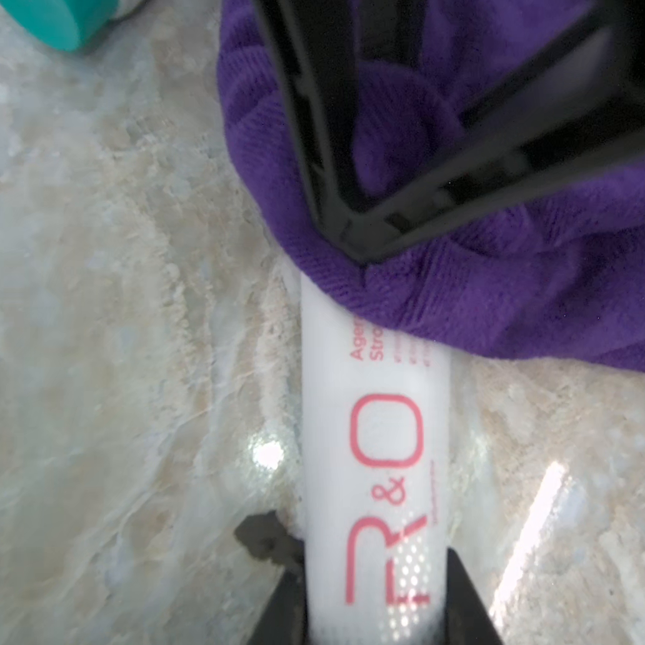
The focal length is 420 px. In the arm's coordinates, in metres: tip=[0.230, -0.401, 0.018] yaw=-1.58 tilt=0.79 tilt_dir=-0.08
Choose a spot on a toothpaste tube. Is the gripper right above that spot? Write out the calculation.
Toothpaste tube: at (375, 466)
Spot straight below the gripper: (378, 560)
Offset right in the picture: about -0.001 m
Offset up in the picture: about 0.018 m
Picture right, in the arm's axes = (cos(yaw), sin(yaw)) = (cos(-1.58), sin(-1.58)) = (-0.009, -1.000)
Picture up, in the arm's axes = (-sin(yaw), cos(yaw)) = (1.000, -0.009)
Move = offset right * picture right + offset up * picture up = -0.001 * (-0.009, -1.000) + 0.018 * (1.000, -0.009) = (0.018, 0.001) m
Target = tip + move = (0.230, -0.401) + (0.018, 0.001) = (0.248, -0.400) m
Length of the move = sqrt(0.018^2 + 0.001^2) = 0.018 m
Lined up (within 0.02 m)? 0.018 < 0.02, so yes
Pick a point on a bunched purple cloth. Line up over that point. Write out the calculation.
Bunched purple cloth: at (563, 297)
Spot straight below the gripper: (378, 560)
Offset right in the picture: about 0.045 m
Offset up in the picture: about 0.055 m
Picture right, in the arm's axes = (cos(yaw), sin(yaw)) = (cos(-1.58), sin(-1.58)) = (-0.009, -1.000)
Picture up, in the arm's axes = (-sin(yaw), cos(yaw)) = (1.000, -0.009)
Move = offset right * picture right + offset up * picture up = 0.045 * (-0.009, -1.000) + 0.055 * (1.000, -0.009) = (0.055, -0.045) m
Target = tip + move = (0.230, -0.401) + (0.055, -0.045) = (0.285, -0.446) m
Length of the move = sqrt(0.055^2 + (-0.045)^2) = 0.071 m
Lined up before the move (within 0.02 m)? 0.071 >= 0.02, so no
